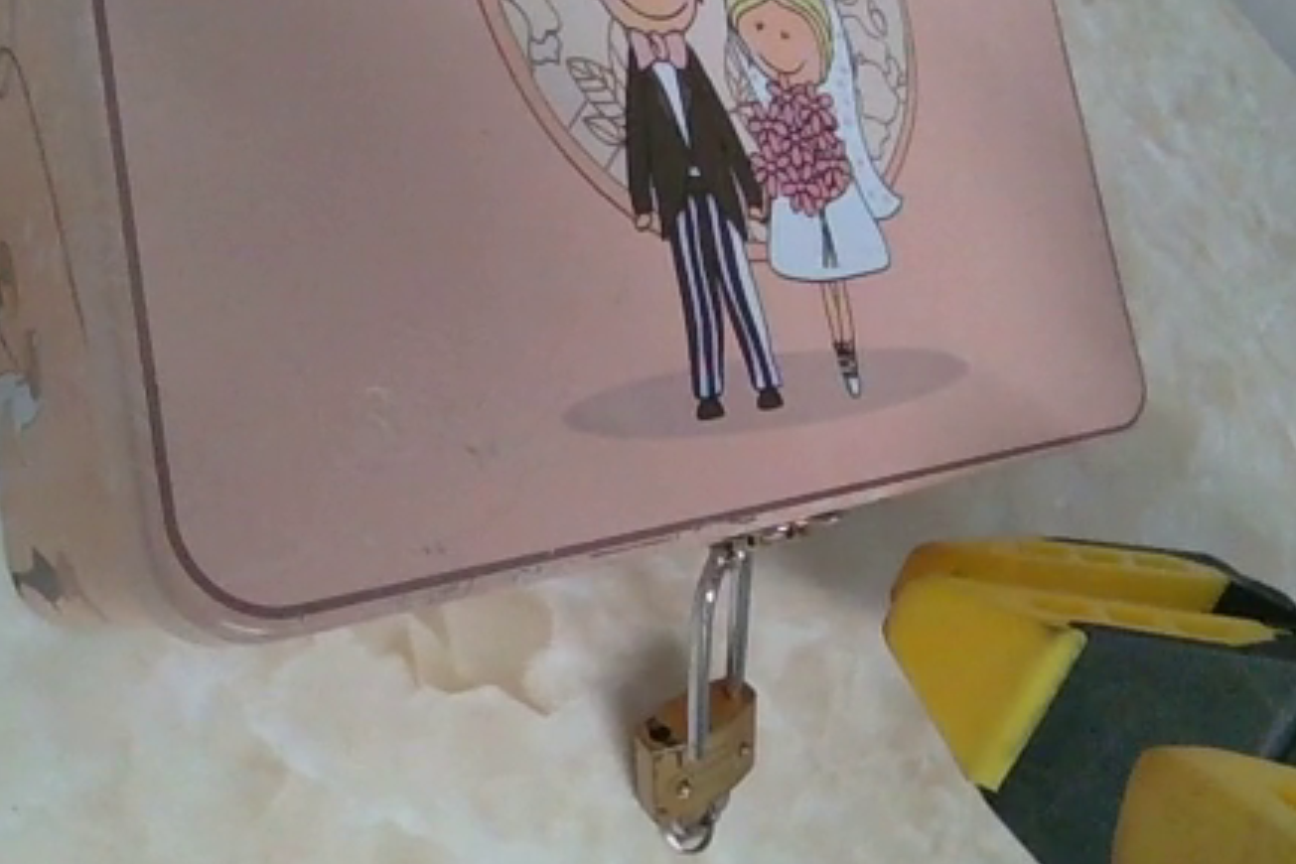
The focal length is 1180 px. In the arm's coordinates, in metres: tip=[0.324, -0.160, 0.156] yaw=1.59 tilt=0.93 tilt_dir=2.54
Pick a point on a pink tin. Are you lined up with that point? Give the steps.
Pink tin: pixel (490, 186)
Going straight down, the gripper lands at: (25, 731)
Error right in the image ≈ 0.035 m
Error up in the image ≈ 0.081 m
Image right, in the arm's axes = (cos(yaw), sin(yaw)) = (cos(1.59), sin(1.59)) = (-0.019, 1.000)
Image up, in the arm's axes = (-sin(yaw), cos(yaw)) = (-1.000, -0.019)
Move = error right * image right + error up * image up = 0.035 * (-0.019, 1.000) + 0.081 * (-1.000, -0.019) = (-0.082, 0.033) m
Target = tip + move = (0.324, -0.160) + (-0.082, 0.033) = (0.242, -0.127) m
Length of the move = sqrt((-0.082)^2 + 0.033^2) = 0.088 m
Lined up (within 0.02 m)? 0.088 >= 0.02, so no
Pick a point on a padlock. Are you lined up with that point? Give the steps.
Padlock: pixel (695, 755)
Going straight down, the gripper lands at: (25, 731)
Error right in the image ≈ 0.142 m
Error up in the image ≈ -0.007 m
Image right, in the arm's axes = (cos(yaw), sin(yaw)) = (cos(1.59), sin(1.59)) = (-0.019, 1.000)
Image up, in the arm's axes = (-sin(yaw), cos(yaw)) = (-1.000, -0.019)
Move = error right * image right + error up * image up = 0.142 * (-0.019, 1.000) + (-0.007) * (-1.000, -0.019) = (0.004, 0.142) m
Target = tip + move = (0.324, -0.160) + (0.004, 0.142) = (0.328, -0.018) m
Length of the move = sqrt(0.004^2 + 0.142^2) = 0.142 m
Lined up (within 0.02 m)? 0.142 >= 0.02, so no
